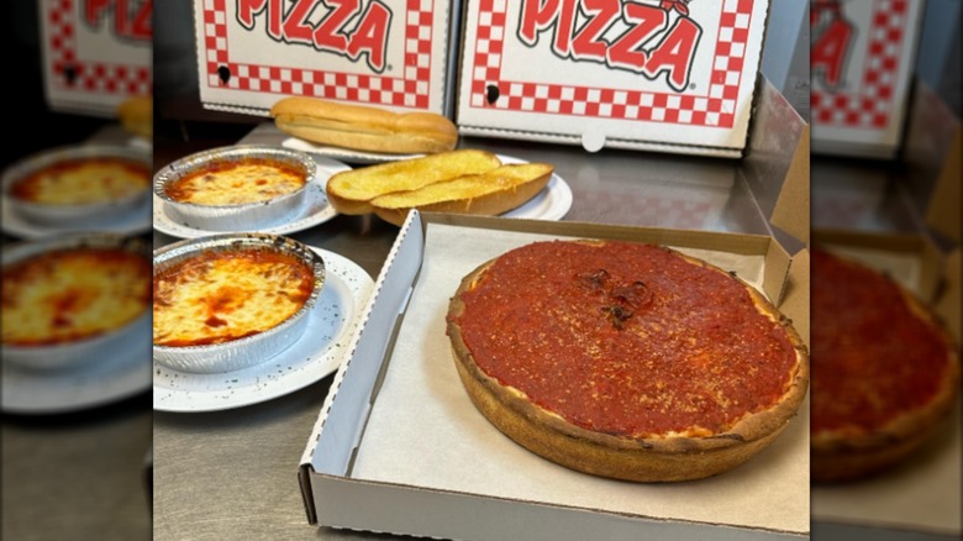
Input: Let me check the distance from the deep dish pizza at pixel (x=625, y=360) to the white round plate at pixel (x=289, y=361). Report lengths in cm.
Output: 25.7 centimeters
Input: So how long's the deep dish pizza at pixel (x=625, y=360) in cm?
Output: 27.9 centimeters
